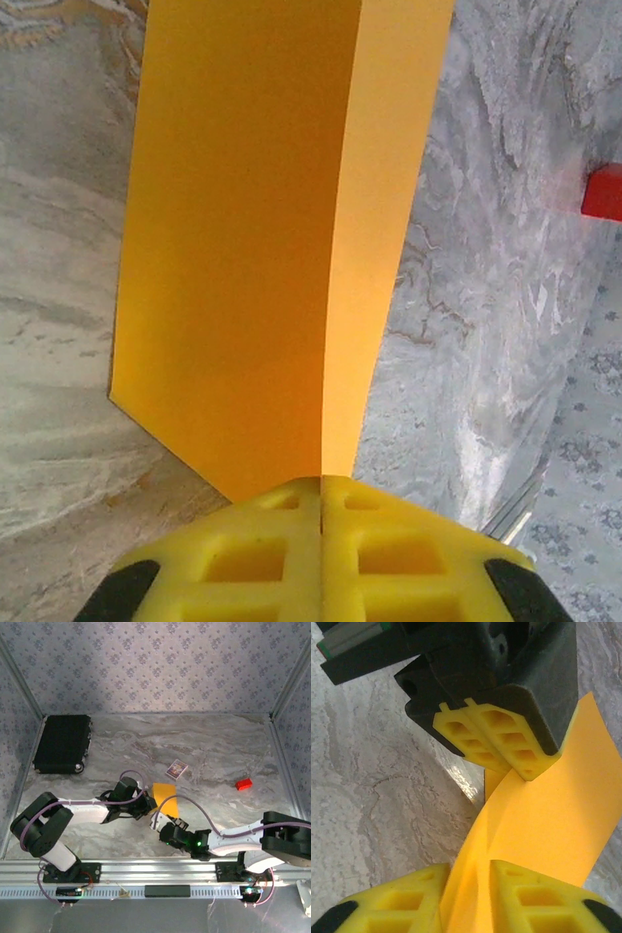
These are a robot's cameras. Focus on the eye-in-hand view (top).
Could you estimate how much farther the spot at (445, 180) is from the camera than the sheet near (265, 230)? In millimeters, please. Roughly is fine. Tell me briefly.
Close to 104mm.

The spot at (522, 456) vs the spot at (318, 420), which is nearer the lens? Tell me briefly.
The spot at (318, 420).

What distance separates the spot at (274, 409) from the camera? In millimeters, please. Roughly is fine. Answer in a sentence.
The spot at (274, 409) sits about 86mm away.

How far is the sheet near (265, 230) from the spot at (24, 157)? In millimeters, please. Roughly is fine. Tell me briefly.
Approximately 36mm.

